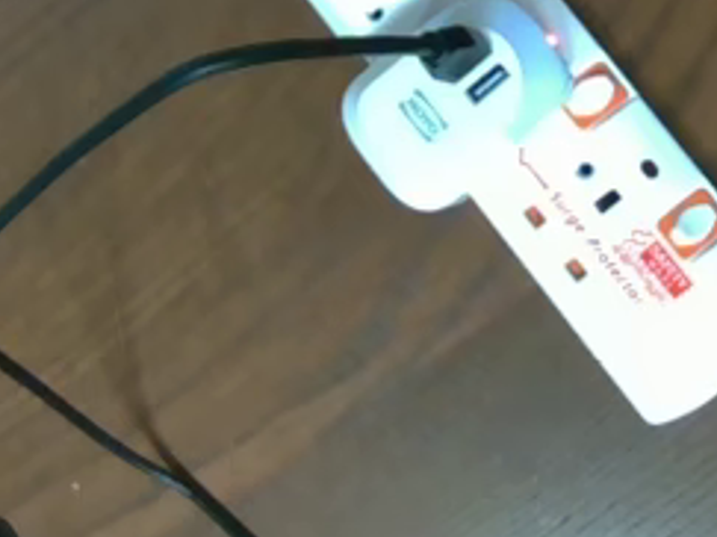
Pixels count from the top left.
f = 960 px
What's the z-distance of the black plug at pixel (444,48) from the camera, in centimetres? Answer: 29 centimetres
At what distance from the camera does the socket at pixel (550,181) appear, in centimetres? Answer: 31 centimetres
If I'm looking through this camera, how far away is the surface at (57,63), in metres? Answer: 0.39 metres
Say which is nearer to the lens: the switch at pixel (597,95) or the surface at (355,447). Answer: The switch at pixel (597,95)
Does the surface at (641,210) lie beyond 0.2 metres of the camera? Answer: Yes
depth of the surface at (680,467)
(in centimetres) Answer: 33 centimetres
